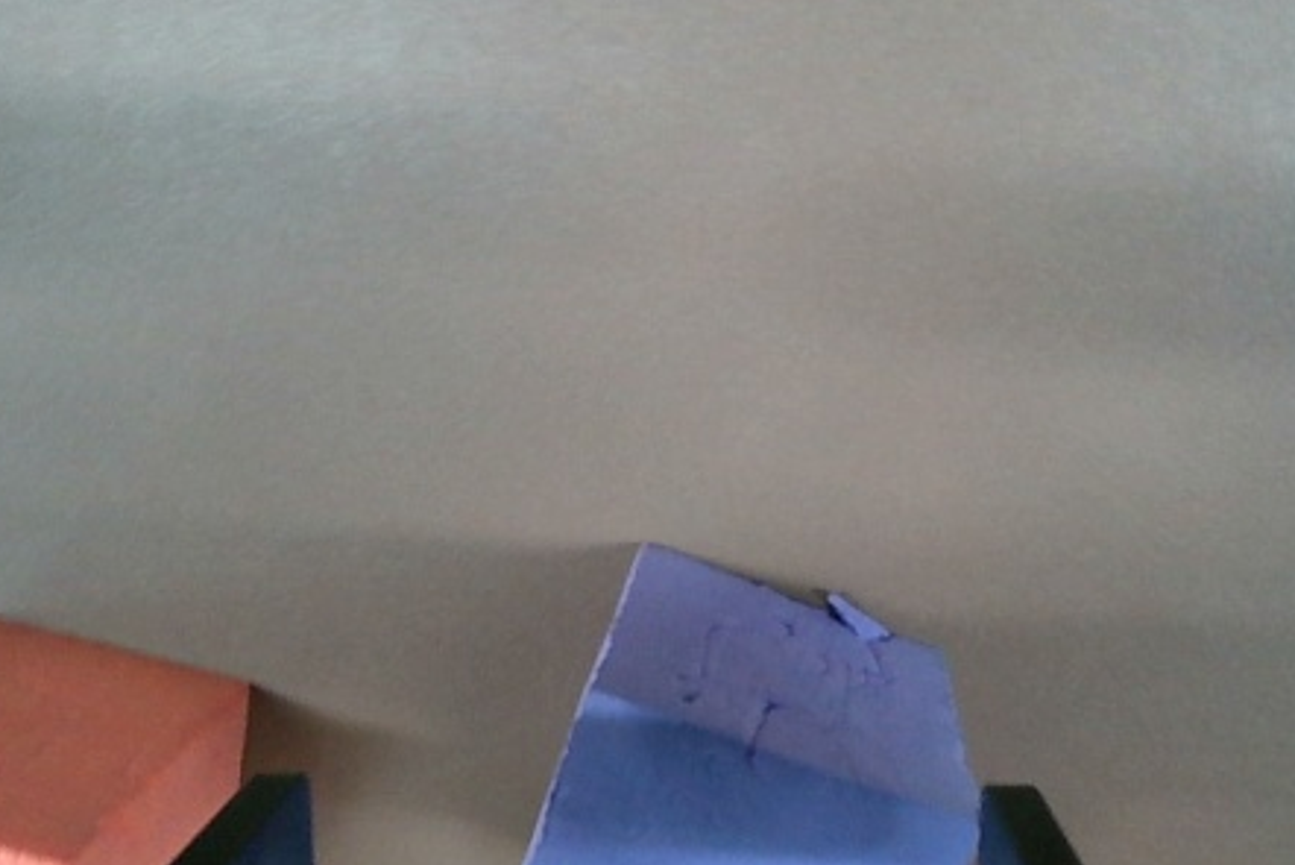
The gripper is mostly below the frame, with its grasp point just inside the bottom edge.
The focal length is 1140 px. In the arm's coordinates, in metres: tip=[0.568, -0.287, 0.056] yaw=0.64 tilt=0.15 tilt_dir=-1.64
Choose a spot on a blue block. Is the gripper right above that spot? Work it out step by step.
Blue block: pixel (739, 854)
Spot straight below the gripper: (648, 837)
Gap right in the picture ≈ 0.013 m
Gap up in the picture ≈ -0.002 m
Picture right, in the arm's axes = (cos(yaw), sin(yaw)) = (cos(0.64), sin(0.64)) = (0.802, 0.597)
Picture up, in the arm's axes = (-sin(yaw), cos(yaw)) = (-0.597, 0.802)
Move = gap right × picture right + gap up × picture up = 0.013 × (0.802, 0.597) + (-0.002) × (-0.597, 0.802) = (0.012, 0.006) m
Target = tip + move = (0.568, -0.287) + (0.012, 0.006) = (0.580, -0.281) m
Distance to move = √(0.012² + 0.006²) = 0.013 m
Lined up (within 0.02 m)? 0.013 < 0.02, so yes
